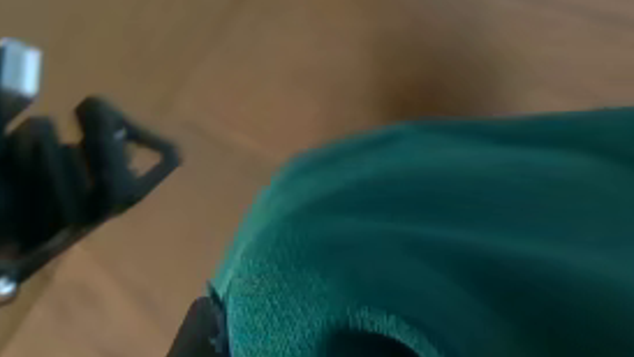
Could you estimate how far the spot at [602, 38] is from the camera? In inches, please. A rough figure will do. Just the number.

23

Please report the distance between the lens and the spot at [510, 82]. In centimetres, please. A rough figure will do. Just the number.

62

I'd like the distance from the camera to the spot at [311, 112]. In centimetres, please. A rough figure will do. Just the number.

75

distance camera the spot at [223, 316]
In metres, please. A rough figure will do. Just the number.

0.09

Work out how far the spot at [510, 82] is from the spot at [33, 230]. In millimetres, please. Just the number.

398

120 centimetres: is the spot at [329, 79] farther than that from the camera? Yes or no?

No.

